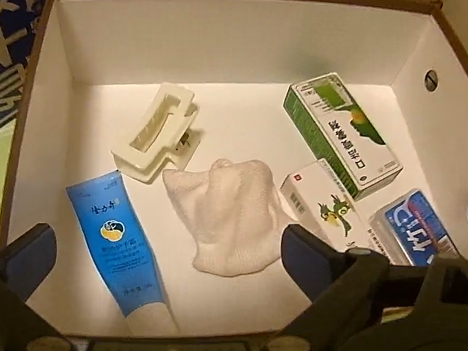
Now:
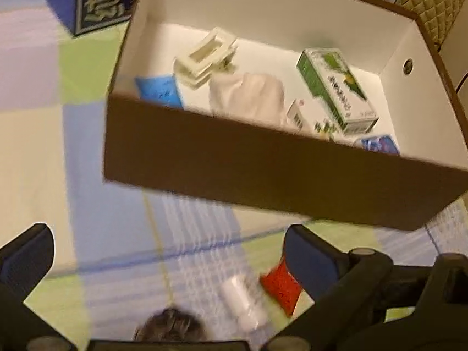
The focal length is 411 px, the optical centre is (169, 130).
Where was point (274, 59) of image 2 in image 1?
[252, 102]
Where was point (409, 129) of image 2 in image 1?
[443, 166]
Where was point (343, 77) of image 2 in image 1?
[348, 116]
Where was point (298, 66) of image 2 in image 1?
[286, 108]
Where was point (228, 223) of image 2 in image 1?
out of view
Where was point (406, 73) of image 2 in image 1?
[430, 89]
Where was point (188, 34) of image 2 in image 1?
[130, 94]
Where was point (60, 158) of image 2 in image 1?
out of view
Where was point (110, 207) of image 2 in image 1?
out of view
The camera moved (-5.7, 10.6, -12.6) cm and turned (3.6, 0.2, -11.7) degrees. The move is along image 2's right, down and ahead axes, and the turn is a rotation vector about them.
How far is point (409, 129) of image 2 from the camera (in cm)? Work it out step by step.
Match in image 1: (443, 166)
Lens distortion: too large to triangulate
Depth by eye: about 43.9 cm
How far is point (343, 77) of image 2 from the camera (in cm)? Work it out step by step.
Match in image 1: (348, 116)
Lens distortion: too large to triangulate
Depth by eye: about 46.6 cm
